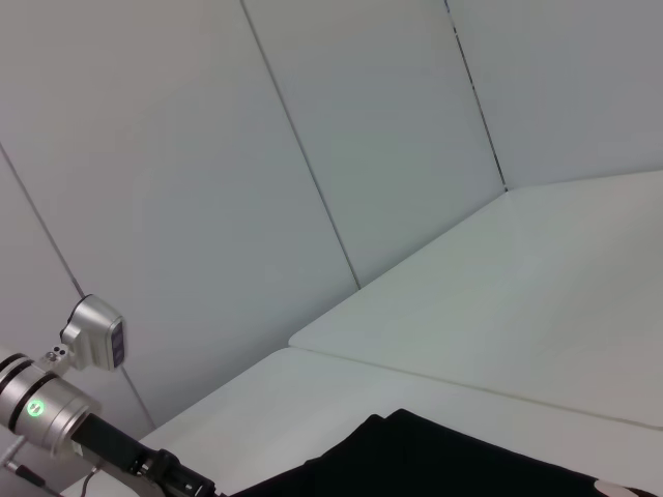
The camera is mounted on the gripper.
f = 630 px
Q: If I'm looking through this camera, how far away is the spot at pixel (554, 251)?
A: About 86.1 cm
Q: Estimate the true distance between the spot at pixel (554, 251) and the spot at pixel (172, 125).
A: About 55.5 cm
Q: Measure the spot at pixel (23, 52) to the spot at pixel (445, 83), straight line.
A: About 66.9 cm
